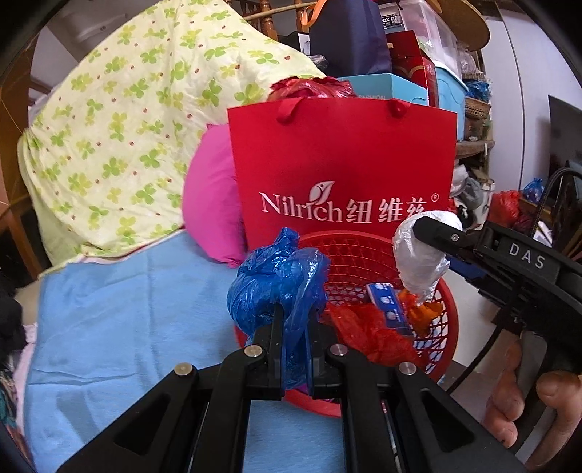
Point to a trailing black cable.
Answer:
(483, 353)

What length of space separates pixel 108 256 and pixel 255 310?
33.33 inches

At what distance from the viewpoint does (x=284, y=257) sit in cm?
13.7

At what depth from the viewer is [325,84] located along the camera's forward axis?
409mm

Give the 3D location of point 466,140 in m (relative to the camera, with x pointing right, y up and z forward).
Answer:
(1.001, 0.621, 0.861)

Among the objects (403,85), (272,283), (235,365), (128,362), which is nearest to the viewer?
(235,365)

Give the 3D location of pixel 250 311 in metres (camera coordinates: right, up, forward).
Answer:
(-0.022, -0.034, 0.116)

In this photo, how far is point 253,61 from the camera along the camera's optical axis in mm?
485

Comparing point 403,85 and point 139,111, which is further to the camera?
point 139,111

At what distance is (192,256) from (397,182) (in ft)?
1.725

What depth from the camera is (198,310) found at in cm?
39.4

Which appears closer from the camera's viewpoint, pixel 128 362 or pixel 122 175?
pixel 128 362

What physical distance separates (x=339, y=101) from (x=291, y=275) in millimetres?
209

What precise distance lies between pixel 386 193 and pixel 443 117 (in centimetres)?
14.1

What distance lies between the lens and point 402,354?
0.163 meters

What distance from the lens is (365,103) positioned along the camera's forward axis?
8.06 inches

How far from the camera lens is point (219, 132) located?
535mm

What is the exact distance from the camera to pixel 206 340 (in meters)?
0.335
